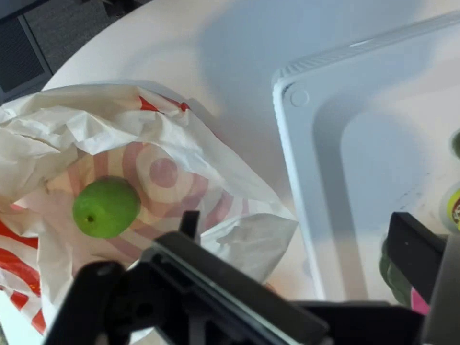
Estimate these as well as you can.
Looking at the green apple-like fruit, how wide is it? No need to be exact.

Approx. 87 millimeters.

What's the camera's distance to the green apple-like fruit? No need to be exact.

Approx. 467 millimeters.

